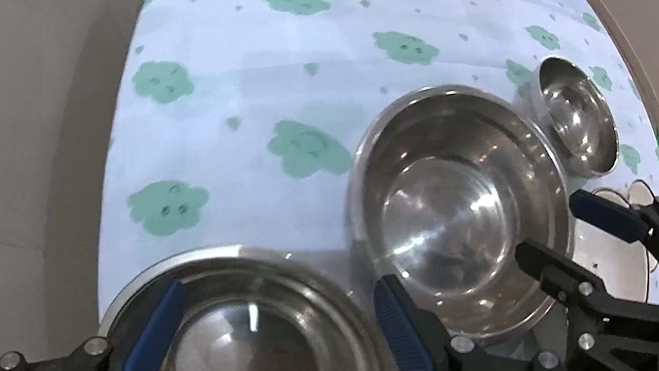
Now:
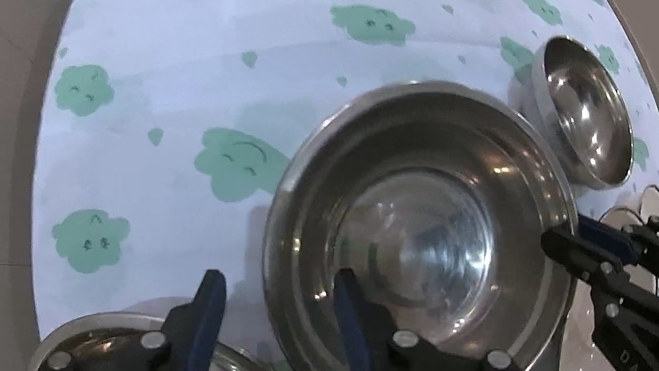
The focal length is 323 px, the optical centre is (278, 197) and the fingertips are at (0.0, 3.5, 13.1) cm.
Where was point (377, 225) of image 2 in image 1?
[417, 200]
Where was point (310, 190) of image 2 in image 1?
[370, 170]
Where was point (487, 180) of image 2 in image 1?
[501, 169]
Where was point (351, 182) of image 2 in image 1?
[395, 165]
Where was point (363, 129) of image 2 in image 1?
[406, 119]
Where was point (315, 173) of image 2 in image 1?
[373, 157]
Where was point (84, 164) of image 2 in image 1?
[164, 143]
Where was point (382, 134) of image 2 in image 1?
[419, 125]
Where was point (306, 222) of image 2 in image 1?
[368, 195]
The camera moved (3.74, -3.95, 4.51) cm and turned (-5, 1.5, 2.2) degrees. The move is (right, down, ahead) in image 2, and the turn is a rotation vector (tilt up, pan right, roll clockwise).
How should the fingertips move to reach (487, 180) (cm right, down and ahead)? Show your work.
In image 1: (501, 169)
Lens distortion: too large to triangulate
Depth ≈ 16.8 cm
Right of the camera ≈ 12.8 cm
Down from the camera ≈ -1.0 cm
Offset = (right, down, depth) − fingertips = (12.8, -1.0, 16.8) − (0.0, 3.5, 13.1) = (12.8, -4.5, 3.7) cm
Would closing now pinch that exact spot? no
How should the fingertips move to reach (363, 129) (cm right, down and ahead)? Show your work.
In image 1: (406, 119)
Lens distortion: too large to triangulate
Depth ≈ 15.4 cm
Right of the camera ≈ 4.2 cm
Down from the camera ≈ -3.4 cm
Offset = (right, down, depth) − fingertips = (4.2, -3.4, 15.4) − (0.0, 3.5, 13.1) = (4.2, -6.9, 2.3) cm
Would closing now pinch that exact spot? no
